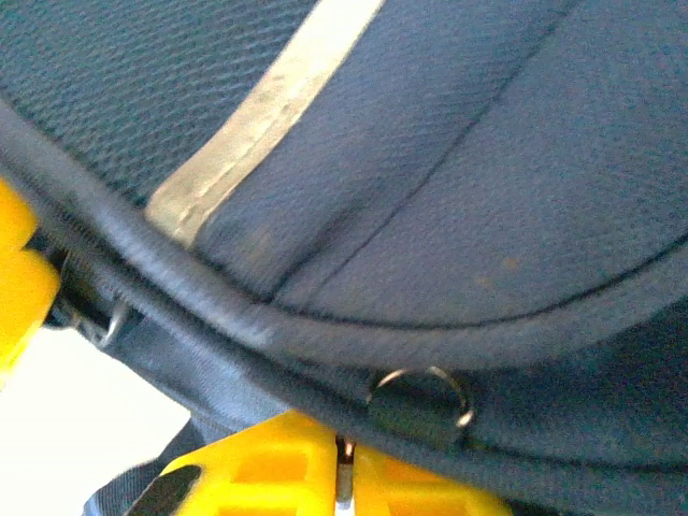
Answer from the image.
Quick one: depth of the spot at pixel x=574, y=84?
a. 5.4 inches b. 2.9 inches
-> b
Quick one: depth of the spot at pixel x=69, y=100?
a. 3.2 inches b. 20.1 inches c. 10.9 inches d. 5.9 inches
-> a
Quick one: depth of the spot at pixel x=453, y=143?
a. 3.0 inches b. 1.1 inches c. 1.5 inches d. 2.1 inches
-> a
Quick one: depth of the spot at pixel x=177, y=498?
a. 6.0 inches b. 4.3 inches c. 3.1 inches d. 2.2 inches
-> d
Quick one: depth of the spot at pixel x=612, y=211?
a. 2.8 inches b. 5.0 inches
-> a
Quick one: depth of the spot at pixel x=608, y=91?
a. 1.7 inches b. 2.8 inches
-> b
